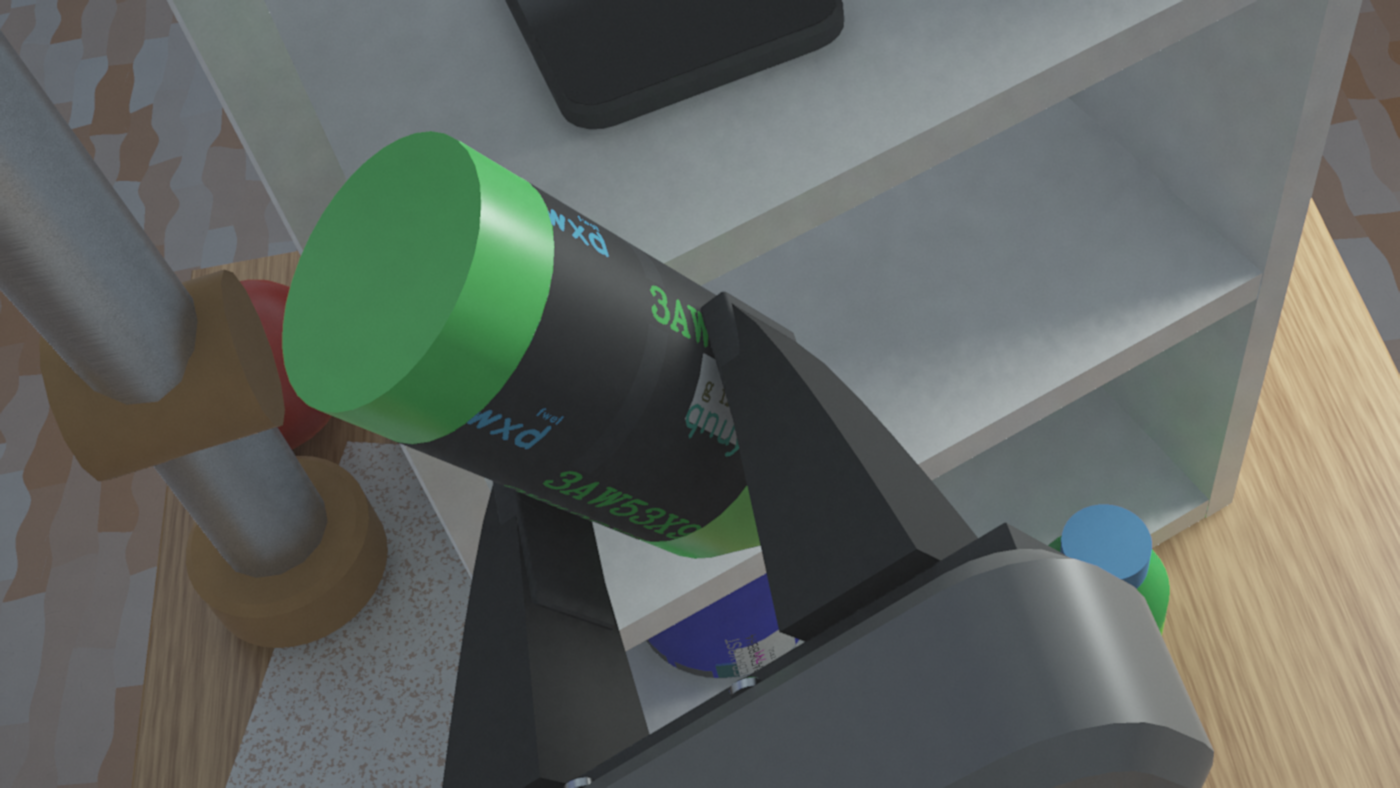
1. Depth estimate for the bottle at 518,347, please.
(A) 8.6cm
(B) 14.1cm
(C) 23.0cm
C
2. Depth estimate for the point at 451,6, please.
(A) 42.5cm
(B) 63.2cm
A
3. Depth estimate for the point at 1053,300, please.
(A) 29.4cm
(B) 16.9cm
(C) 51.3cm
C
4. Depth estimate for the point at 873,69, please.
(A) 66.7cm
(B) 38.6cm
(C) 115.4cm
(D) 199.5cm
B
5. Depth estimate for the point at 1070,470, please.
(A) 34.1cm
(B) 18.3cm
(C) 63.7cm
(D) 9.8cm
C
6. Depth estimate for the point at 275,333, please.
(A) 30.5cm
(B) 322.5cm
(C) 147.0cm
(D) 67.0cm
D
